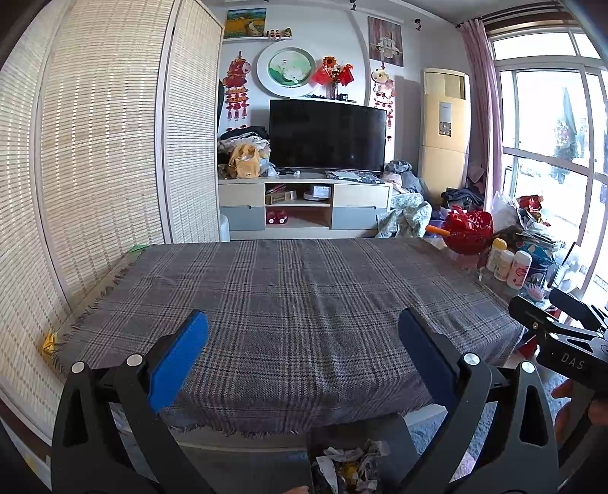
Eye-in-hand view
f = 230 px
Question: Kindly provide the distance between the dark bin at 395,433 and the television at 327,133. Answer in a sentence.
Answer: It comes to 2.062m.

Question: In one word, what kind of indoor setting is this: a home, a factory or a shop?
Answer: Home

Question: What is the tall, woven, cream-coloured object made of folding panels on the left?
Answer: It is a folding screen used as a room divider.

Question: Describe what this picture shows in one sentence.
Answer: Two grippers are held in front of a table draped with a dark plaid cloth, with a television on a cabinet, festive red wall decorations and a bright window behind it.

